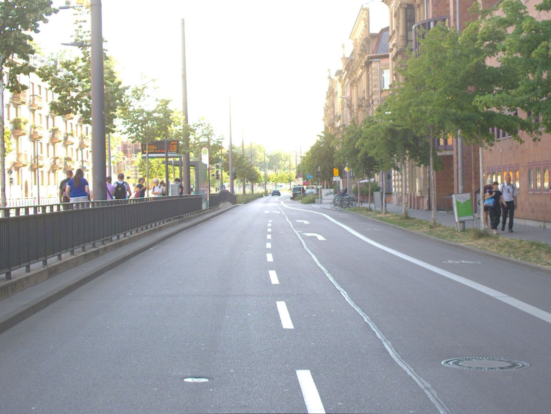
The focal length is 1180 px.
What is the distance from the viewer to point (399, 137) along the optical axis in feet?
171

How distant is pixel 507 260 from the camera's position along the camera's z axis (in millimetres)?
25855

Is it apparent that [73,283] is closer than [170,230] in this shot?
Yes

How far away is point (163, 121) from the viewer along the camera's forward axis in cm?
4296

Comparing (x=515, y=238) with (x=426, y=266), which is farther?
(x=515, y=238)

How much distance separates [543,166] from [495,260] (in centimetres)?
1445

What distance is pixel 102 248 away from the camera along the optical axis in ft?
79.7

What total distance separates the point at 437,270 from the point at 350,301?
20.5ft

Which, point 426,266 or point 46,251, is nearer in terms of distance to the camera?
point 46,251

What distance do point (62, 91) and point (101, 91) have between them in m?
1.01

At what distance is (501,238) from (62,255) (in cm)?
1656

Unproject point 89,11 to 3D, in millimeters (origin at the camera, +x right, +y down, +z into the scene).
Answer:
(-4867, -5072, 30883)

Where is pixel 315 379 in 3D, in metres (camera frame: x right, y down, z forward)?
(0.33, 1.40, 9.69)

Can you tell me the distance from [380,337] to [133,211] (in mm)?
17589

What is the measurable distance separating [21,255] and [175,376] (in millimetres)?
6877

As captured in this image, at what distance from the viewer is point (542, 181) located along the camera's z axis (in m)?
39.9

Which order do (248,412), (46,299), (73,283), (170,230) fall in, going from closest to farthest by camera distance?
(248,412) < (46,299) < (73,283) < (170,230)

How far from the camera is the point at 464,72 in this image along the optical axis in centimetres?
3371

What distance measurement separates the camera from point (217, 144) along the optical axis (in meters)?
74.9

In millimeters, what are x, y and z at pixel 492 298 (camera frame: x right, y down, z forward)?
(3086, 1284, 16748)

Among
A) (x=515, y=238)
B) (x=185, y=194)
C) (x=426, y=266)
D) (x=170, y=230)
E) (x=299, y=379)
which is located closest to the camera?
(x=299, y=379)

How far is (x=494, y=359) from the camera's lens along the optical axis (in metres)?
11.0

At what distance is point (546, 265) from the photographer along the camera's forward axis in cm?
2302
